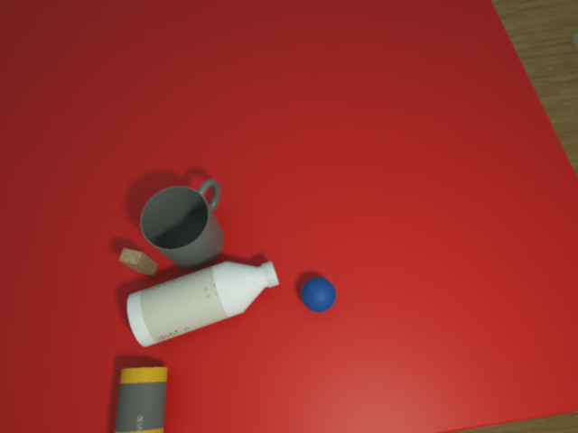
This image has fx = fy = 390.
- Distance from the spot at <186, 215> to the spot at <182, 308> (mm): 150
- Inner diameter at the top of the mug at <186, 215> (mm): 78
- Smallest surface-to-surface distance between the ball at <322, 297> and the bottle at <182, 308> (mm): 28
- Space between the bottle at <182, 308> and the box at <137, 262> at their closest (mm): 26
